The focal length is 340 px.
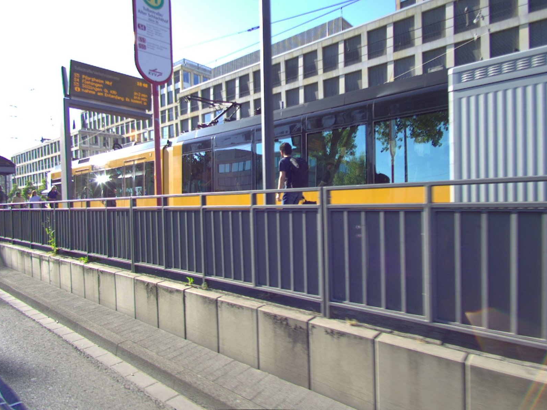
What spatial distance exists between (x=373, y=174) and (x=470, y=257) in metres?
5.31

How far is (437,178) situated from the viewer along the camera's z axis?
21.0 ft

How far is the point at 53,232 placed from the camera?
19.8 ft

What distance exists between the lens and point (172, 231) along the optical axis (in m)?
3.73

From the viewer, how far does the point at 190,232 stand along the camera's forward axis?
3571mm

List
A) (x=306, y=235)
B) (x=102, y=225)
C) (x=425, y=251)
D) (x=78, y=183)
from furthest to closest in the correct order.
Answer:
(x=78, y=183), (x=102, y=225), (x=306, y=235), (x=425, y=251)

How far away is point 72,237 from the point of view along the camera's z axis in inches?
218

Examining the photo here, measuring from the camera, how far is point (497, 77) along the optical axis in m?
2.09

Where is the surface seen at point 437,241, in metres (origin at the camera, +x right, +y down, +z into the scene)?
(0.97, 0.21, 2.06)

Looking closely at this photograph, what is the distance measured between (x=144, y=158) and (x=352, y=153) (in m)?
7.57

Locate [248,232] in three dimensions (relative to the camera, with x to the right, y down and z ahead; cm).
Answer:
(-23, 23, 303)

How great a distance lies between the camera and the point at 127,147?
15.0 m

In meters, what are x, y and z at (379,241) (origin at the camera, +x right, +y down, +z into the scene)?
(0.70, 0.23, 2.29)

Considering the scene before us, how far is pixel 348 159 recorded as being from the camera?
1016 cm

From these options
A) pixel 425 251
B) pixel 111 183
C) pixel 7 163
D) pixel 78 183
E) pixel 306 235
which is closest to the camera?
pixel 425 251

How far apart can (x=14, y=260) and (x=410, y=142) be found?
9766 millimetres

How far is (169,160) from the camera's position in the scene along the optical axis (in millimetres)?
11692

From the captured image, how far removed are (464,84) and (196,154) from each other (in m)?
9.00

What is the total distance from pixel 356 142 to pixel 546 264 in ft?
27.8

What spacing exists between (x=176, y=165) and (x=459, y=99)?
1017 cm

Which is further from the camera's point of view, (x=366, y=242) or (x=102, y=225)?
(x=102, y=225)

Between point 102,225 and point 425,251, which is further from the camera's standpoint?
point 102,225

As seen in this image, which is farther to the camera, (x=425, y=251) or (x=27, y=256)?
(x=27, y=256)
